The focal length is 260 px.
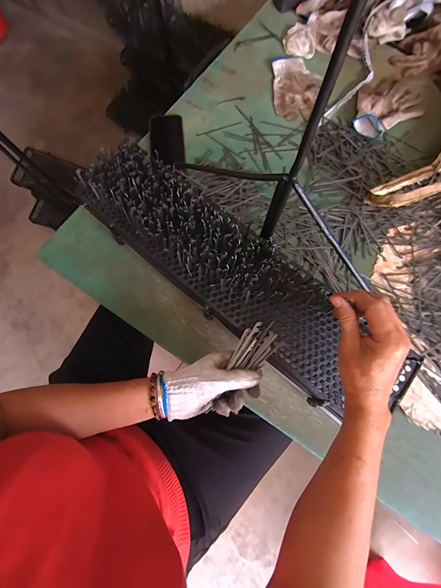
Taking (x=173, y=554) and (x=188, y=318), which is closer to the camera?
(x=173, y=554)

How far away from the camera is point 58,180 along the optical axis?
1.121 meters

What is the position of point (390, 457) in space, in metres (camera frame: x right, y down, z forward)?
(0.272, 0.261, 0.422)

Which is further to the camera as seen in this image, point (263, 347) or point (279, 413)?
point (279, 413)

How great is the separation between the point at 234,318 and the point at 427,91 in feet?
2.414

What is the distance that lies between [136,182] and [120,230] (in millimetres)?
84

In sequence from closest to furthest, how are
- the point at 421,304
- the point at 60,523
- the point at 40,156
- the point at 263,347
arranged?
the point at 60,523 → the point at 263,347 → the point at 421,304 → the point at 40,156

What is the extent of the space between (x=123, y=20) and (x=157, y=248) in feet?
4.065

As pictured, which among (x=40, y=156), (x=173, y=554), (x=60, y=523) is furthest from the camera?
(x=40, y=156)

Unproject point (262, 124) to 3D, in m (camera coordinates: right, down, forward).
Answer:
(0.097, -0.392, 0.612)

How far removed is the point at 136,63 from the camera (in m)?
1.182

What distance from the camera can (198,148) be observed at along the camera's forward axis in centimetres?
59.5

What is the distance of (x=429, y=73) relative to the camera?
64.4 centimetres

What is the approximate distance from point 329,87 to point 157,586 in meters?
0.443

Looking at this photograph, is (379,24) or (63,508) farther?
(379,24)

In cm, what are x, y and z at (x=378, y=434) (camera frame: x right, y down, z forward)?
(16.5, 14.6, 27.5)

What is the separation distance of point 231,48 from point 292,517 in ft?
3.110

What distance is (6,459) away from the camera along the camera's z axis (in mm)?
228

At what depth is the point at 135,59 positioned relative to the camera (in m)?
1.175

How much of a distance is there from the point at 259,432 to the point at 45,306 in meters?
1.065

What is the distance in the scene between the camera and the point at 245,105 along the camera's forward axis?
621mm

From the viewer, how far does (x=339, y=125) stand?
0.605m

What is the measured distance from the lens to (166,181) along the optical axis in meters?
0.420
